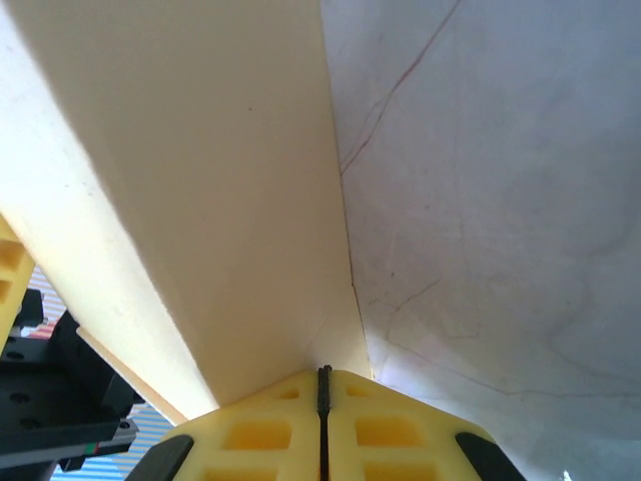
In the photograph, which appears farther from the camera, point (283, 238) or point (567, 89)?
point (283, 238)

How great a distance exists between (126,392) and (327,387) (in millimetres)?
131

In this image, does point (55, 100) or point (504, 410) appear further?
point (504, 410)

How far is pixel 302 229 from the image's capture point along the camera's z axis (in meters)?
0.074

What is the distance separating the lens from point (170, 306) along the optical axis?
0.192ft

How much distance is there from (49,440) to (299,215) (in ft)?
0.478

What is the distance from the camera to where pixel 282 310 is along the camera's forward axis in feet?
0.250

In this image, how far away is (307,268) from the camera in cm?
7.8

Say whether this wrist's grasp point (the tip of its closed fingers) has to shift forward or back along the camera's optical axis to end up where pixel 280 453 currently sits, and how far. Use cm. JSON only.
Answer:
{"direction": "back", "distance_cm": 3.5}

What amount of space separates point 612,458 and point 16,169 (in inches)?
4.48

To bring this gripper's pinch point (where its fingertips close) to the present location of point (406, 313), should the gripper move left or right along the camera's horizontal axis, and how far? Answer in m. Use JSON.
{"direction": "right", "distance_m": 0.017}

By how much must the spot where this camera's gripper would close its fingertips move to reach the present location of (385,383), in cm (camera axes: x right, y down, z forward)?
(1.8, 0.4, 1.5)

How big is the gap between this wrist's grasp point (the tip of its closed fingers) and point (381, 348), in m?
0.018

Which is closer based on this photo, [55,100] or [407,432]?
[55,100]

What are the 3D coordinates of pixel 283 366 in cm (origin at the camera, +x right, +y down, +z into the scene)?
(-0.7, 2.6, 8.2)

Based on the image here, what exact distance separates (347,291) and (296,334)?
0.016 meters

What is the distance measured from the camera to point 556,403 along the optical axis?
0.061 meters

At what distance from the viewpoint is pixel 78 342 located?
17.7 centimetres

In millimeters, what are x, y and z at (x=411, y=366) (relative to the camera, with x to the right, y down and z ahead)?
(22, 29, 92)

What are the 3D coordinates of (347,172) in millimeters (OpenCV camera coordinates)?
(6, -13, 73)

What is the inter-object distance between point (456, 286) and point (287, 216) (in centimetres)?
3.1

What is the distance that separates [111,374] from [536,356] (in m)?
0.160

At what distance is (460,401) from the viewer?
0.271 feet

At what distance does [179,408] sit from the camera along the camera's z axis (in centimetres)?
9.9

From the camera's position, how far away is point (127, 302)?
0.073 metres
